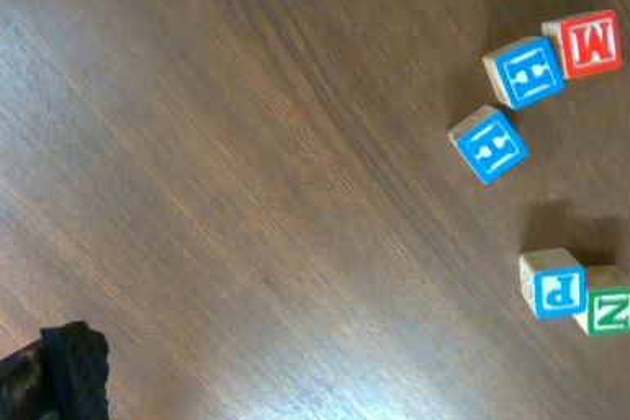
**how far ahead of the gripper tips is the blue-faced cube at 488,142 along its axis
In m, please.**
0.194 m or so.

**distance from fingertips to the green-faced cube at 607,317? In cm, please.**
26.8 cm in a straight line.

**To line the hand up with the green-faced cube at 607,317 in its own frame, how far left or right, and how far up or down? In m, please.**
Move the gripper 0.143 m to the right and 0.150 m down.

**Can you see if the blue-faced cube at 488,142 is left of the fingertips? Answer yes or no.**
No

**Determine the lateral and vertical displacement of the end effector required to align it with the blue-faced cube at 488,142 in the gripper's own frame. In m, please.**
To line the gripper up with the blue-faced cube at 488,142 in its own frame, it should move 0.066 m to the right and 0.046 m down.

